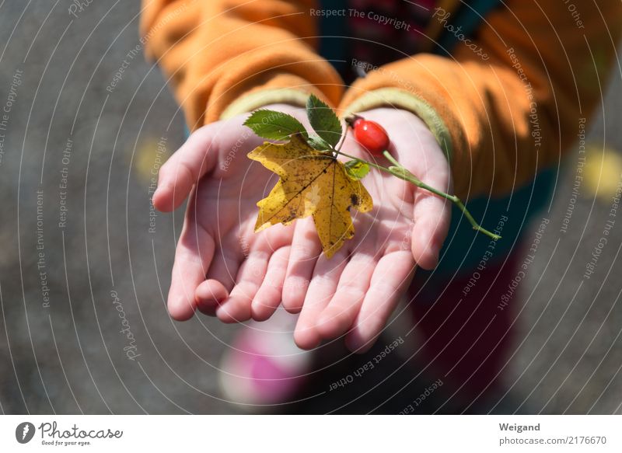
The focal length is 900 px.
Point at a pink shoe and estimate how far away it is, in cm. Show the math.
Pixel: (264, 364)
Endpoints: (238, 403), (297, 316)
Apparent size = sqrt((297 - 238)**2 + (403 - 316)**2) = 105 px
Actual size ~ 11.0 cm
Depth = focal length * actual size / apparent size = 900 * 11.0 / 105 = 94.3 cm
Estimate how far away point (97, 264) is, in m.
1.040
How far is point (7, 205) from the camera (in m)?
1.024
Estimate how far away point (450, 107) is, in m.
0.806
